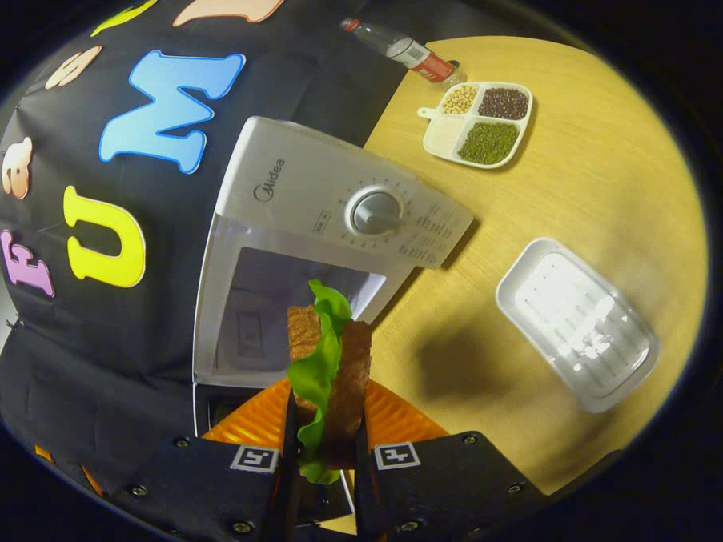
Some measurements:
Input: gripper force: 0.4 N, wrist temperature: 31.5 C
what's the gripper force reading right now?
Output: 0.4 N
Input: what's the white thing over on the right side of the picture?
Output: an empty rectangular tray
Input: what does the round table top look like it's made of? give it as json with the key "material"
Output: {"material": "wood"}
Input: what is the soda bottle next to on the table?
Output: the dish of beans
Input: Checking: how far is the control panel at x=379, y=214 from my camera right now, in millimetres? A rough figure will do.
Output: Roughly 201 mm.
